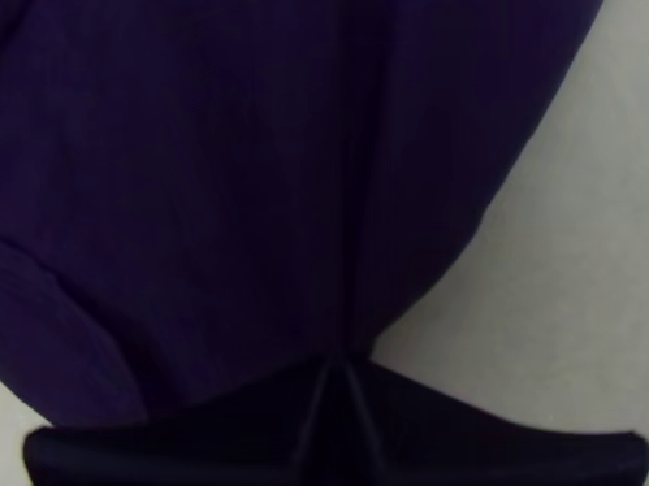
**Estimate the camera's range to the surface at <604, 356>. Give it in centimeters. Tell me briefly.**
The distance from the camera to the surface at <604, 356> is 15.0 cm.

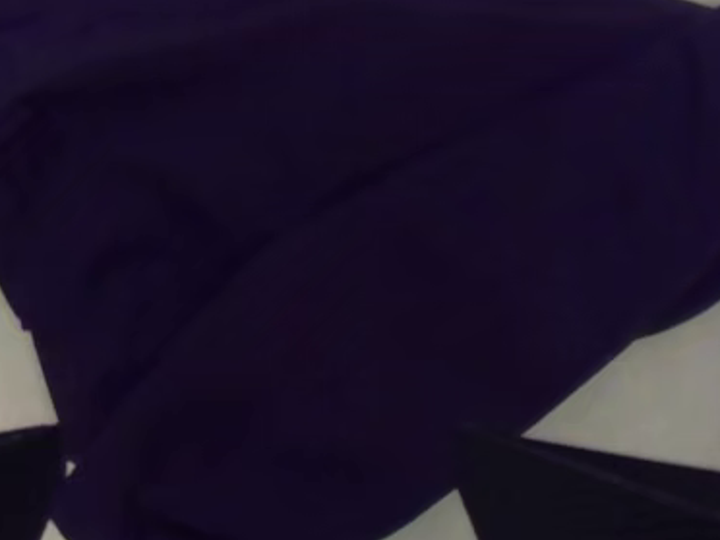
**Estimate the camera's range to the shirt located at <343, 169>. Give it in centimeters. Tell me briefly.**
The distance from the camera to the shirt located at <343, 169> is 21.1 cm.

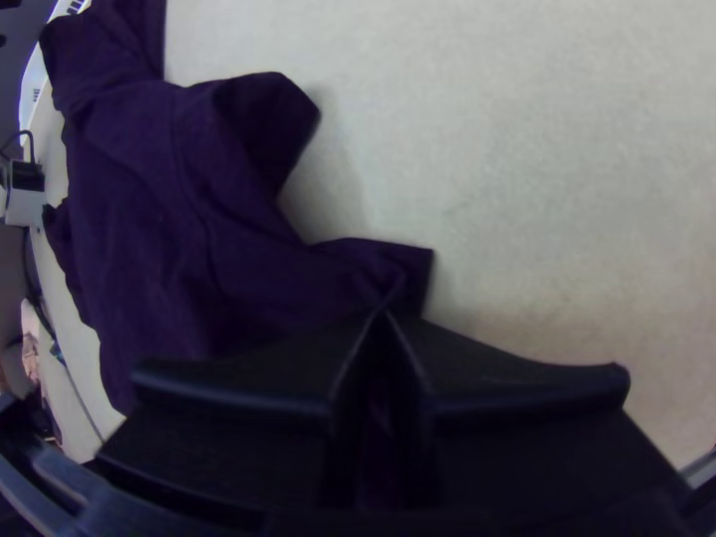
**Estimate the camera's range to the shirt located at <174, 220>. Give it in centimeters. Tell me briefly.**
The distance from the camera to the shirt located at <174, 220> is 13.1 cm.

